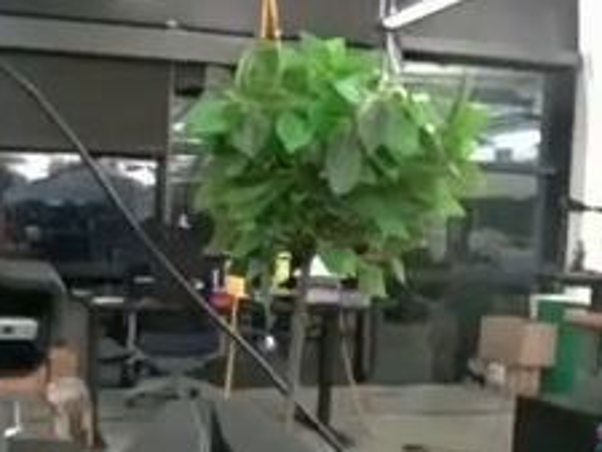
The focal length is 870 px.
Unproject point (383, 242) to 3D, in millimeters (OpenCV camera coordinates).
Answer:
(54, 12, 633)

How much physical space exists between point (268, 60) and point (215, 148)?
73 millimetres

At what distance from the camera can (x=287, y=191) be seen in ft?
1.99

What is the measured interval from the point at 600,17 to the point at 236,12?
2289 millimetres

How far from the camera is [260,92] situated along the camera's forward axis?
61.7 cm

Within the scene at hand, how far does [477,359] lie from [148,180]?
8.163 ft

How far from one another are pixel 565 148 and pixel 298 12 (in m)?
1.92

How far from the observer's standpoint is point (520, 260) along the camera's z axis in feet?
19.39

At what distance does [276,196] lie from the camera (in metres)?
0.61

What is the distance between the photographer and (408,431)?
4964 millimetres

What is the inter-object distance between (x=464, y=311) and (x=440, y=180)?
5.36 meters

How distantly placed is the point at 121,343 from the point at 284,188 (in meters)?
4.47

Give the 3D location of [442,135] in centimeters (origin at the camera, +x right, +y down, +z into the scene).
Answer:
(9.3, -6.2, 63.7)

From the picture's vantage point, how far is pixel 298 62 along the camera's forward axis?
0.62m

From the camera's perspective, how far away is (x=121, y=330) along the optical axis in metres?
4.90

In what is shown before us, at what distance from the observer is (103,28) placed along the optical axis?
500.5 cm

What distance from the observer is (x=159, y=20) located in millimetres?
5110

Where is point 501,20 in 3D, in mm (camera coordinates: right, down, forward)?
(1184, -1250, 5777)
